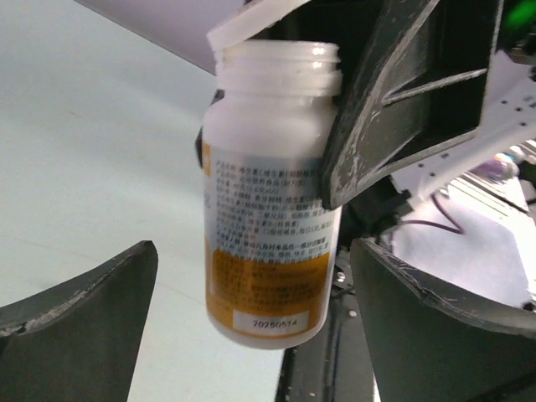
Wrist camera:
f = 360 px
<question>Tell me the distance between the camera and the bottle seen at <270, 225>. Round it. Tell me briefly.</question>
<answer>Somewhere near 11 cm.</answer>
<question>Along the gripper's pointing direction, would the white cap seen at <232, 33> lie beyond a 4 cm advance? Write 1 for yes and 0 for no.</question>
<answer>0</answer>
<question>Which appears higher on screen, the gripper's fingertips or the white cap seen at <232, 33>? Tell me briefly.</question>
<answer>In the picture, the white cap seen at <232, 33> appears higher than the gripper's fingertips.</answer>
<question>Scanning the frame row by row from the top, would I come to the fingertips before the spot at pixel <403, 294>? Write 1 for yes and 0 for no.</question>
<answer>1.</answer>
